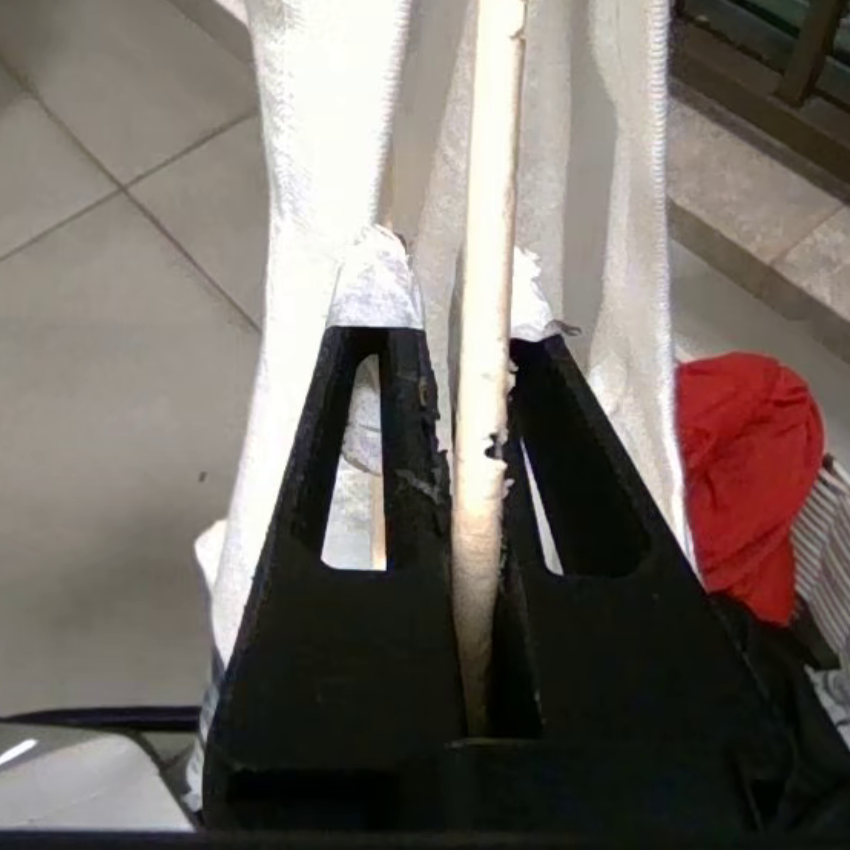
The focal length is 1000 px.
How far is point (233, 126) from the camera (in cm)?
128.7
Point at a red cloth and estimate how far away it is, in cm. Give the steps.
Location: (751, 421)
Opposite edges: (749, 353), (749, 608)
Size in pixels = 608 − 353 = 255 px
True size ≈ 14.8 cm
Distance = focal length × true size ÷ size in pixels = 1000 × 14.8 ÷ 255 = 58.0 cm
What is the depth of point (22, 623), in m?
0.966
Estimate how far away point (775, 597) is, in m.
0.586
